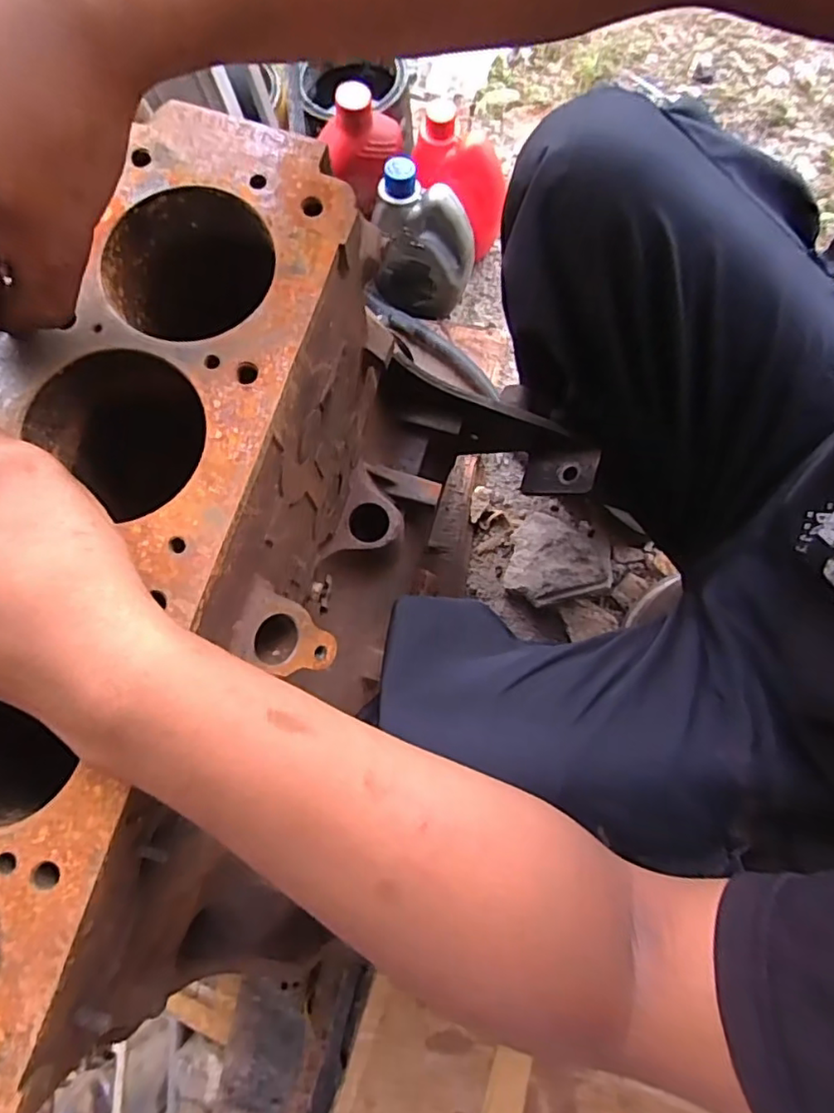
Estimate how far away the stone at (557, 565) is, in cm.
75.9
